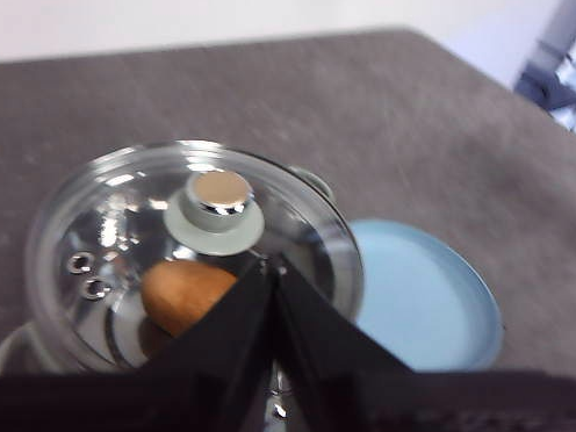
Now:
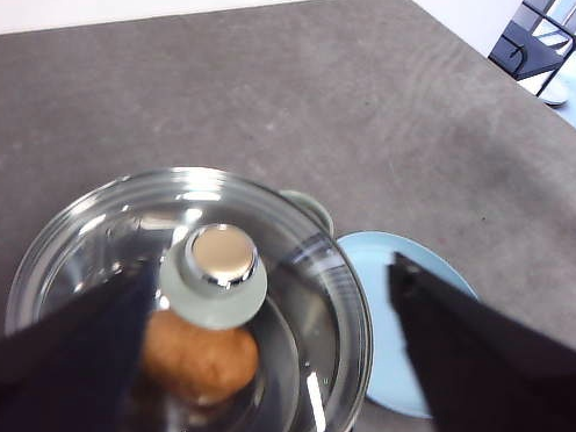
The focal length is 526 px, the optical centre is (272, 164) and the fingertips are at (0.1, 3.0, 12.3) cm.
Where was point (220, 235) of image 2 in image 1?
[219, 175]
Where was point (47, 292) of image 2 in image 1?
[66, 234]
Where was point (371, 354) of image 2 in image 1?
[361, 287]
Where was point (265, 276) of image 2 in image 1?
[260, 216]
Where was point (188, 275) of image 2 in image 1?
[190, 208]
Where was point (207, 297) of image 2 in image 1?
[206, 230]
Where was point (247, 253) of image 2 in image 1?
[243, 192]
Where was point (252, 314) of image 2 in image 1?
[247, 244]
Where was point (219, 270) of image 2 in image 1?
[217, 203]
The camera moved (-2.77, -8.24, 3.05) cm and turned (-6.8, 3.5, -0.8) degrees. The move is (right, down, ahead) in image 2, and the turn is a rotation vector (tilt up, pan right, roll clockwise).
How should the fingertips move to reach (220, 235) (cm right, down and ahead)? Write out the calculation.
In image 1: (219, 175)
Lens distortion: small
Without the rotation = (219, 175) rotated by (6.8, -3.5, 0.8) degrees = (186, 111)
Shift in y = 111 − 235 = -124 px
Pixels from centre = 111 − 164 = -53 px
Depth = (focal length × move down − pixels from centre × move ahead) ÷ shift = (526 × (-8.24) − (-53) × 3.05) ÷ (-124) = (-4334.24 − (-161.65)) ÷ (-124) = -4172.59 ÷ (-124) = 33.6 cm
Right of the camera = (x − centre x) × depth ÷ focal length = (220 − 272) × 33.6 ÷ 526 = -3.3 cm
Down from the camera = (y − centre y) × depth ÷ focal length = (235 − 164) × 33.6 ÷ 526 = 4.5 cm
From the fingertips = (right, down, depth) − fingertips = (-3.3, 4.5, 33.6) − (0.1, 3.0, 12.3) = (-3.4, 1.5, 21.3) cm
Between the fingers? no
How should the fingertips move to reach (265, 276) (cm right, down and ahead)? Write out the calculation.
In image 1: (260, 216)
Lens distortion: small
Without the rotation = (260, 216) rotated by (6.8, -3.5, 0.8) degrees = (228, 153)
Shift in y = 153 − 276 = -123 px
Pixels from centre = 153 − 164 = -11 px
Depth = (focal length × move down − pixels from centre × move ahead) ÷ shift = (526 × (-8.24) − (-11) × 3.05) ÷ (-123) = (-4334.24 − (-33.55)) ÷ (-123) = -4300.69 ÷ (-123) = 35.0 cm
Right of the camera = (x − centre x) × depth ÷ focal length = (265 − 272) × 35.0 ÷ 526 = -0.5 cm
Down from the camera = (y − centre y) × depth ÷ focal length = (276 − 164) × 35.0 ÷ 526 = 7.5 cm
From the fingertips = (right, down, depth) − fingertips = (-0.5, 7.5, 35.0) − (0.1, 3.0, 12.3) = (-0.6, 4.5, 22.7) cm
Between the fingers? no
